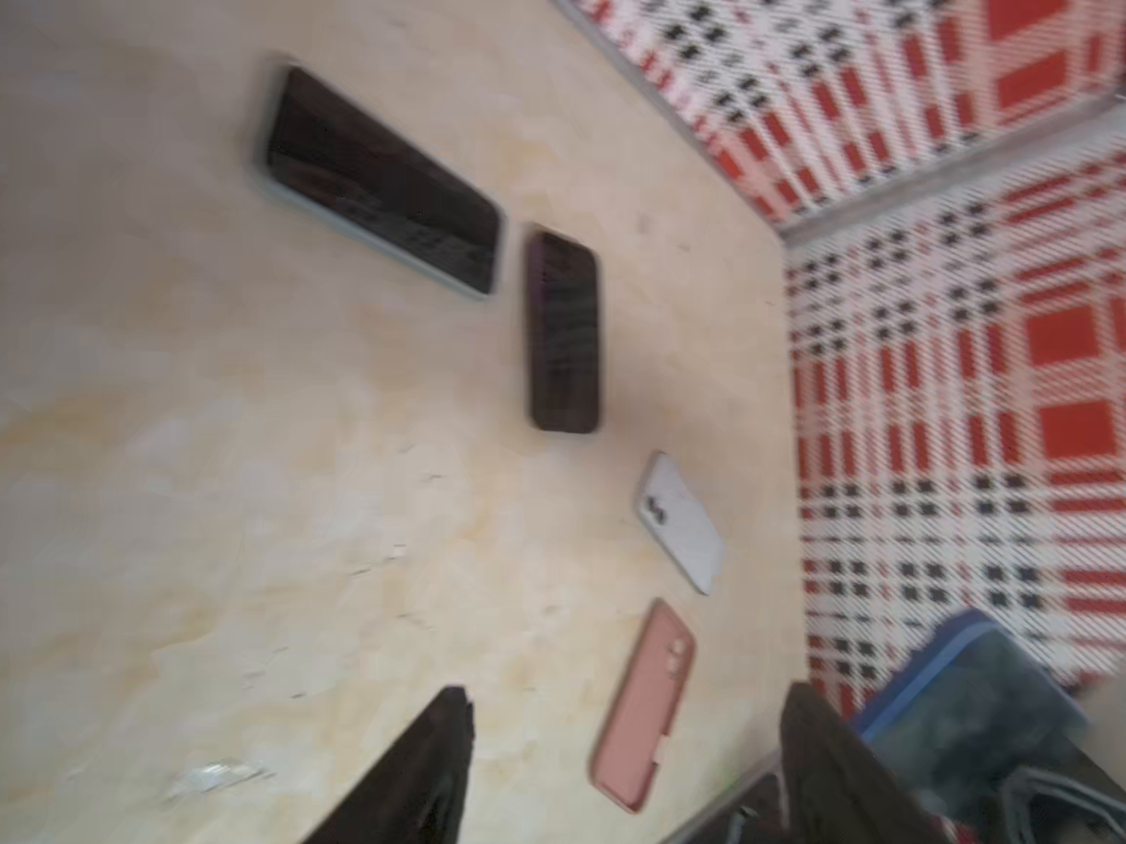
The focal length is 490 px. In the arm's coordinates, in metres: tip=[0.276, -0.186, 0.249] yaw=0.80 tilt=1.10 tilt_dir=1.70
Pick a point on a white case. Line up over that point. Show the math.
White case: at (681, 523)
Spot straight below the gripper: (240, 654)
Error right in the picture ≈ 0.345 m
Error up in the picture ≈ 0.091 m
Picture right, in the arm's axes = (cos(yaw), sin(yaw)) = (cos(0.80), sin(0.80)) = (0.697, 0.717)
Picture up, in the arm's axes = (-sin(yaw), cos(yaw)) = (-0.717, 0.697)
Move = error right × picture right + error up × picture up = 0.345 × (0.697, 0.717) + 0.091 × (-0.717, 0.697) = (0.175, 0.311) m
Goal = tip + move = (0.276, -0.186) + (0.175, 0.311) = (0.451, 0.125) m
Length of the move = √(0.175² + 0.311²) = 0.357 m
Lined up to begin with (within 0.02 m)? 0.357 ≥ 0.02, so no
